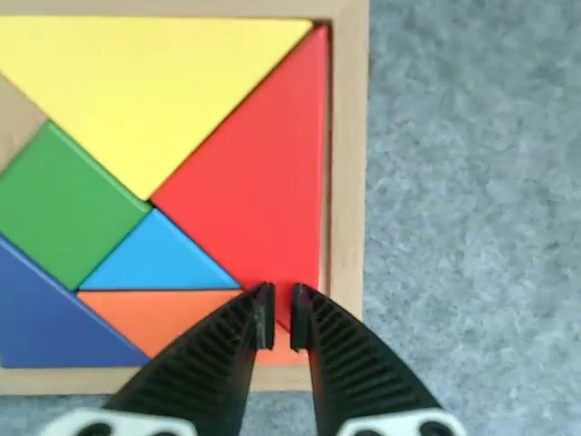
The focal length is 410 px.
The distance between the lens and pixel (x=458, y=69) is 11.8 cm.
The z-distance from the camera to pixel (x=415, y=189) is 12.5 cm.
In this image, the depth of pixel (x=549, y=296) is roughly 13.3 cm.
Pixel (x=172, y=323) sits 12.2 cm from the camera.
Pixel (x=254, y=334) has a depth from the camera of 10.6 cm.
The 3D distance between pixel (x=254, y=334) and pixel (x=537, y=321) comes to 9.4 cm.
